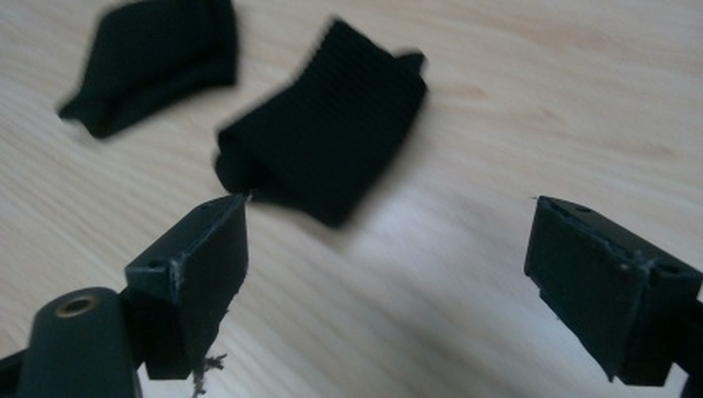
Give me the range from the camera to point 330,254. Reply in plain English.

It's about 6.1 in away.

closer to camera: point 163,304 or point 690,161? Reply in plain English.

Point 163,304 is closer to the camera.

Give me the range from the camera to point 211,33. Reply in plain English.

8.2 in or so.

